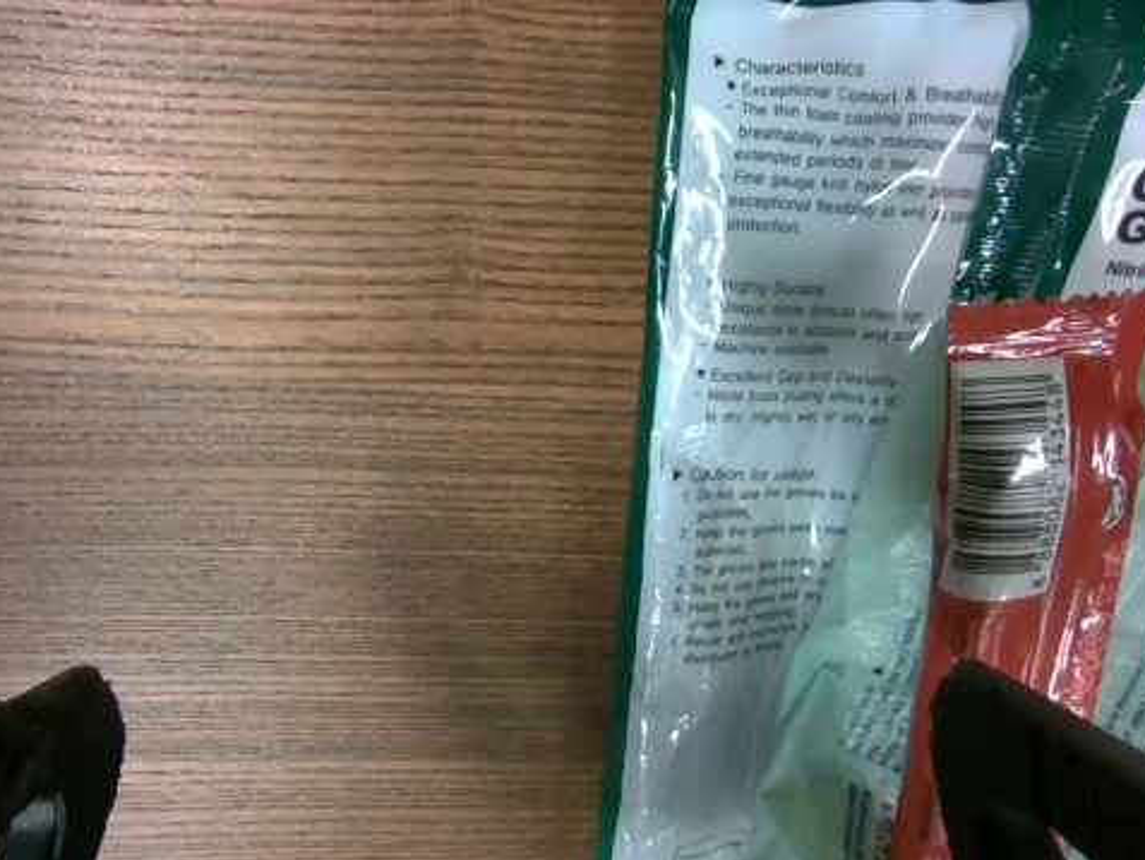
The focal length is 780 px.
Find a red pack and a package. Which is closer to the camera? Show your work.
Red pack: at (1045, 409), depth ≈ 9.8 cm
Package: at (831, 97), depth ≈ 12.3 cm
Depths: 9.8 < 12.3
Answer: red pack
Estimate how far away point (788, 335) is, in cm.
13.2
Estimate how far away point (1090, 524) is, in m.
0.103
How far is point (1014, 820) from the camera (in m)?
0.074
